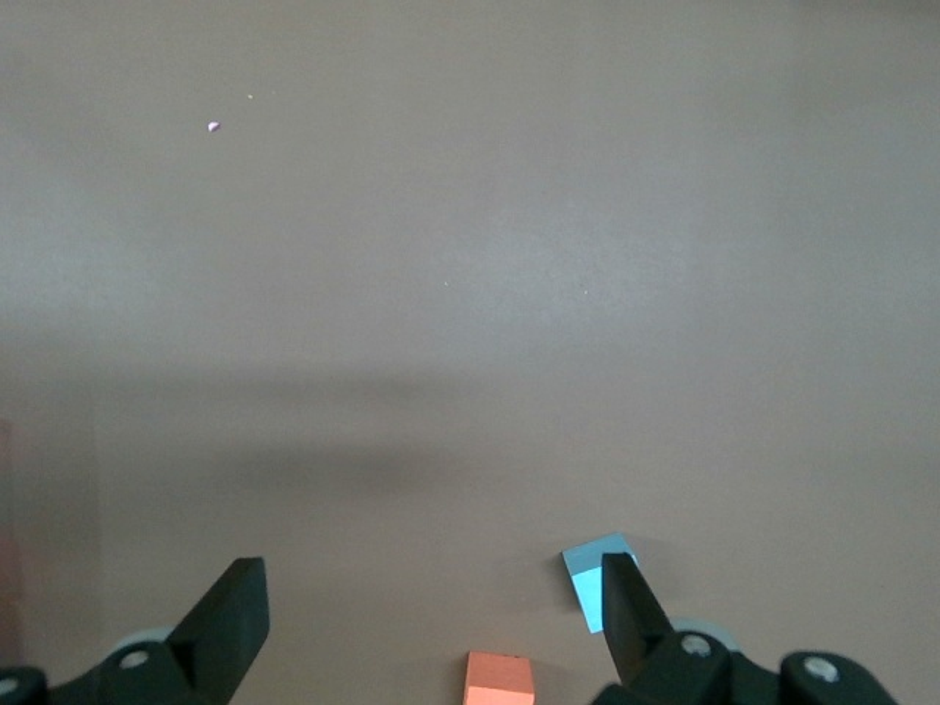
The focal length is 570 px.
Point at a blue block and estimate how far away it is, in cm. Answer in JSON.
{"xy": [582, 558], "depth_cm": 55.4}
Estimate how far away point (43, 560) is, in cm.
57.2
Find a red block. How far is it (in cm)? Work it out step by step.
Pixel: (497, 679)
Opposite edges: (466, 678), (532, 678)
Size in pixels = 532 - 466 = 66 px
Physical size ≈ 6.5 cm
Depth = focal length · physical size / size in pixels = 570 · 6.5 / 66 = 56.1 cm
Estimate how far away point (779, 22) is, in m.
0.54
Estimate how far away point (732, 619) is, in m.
0.58
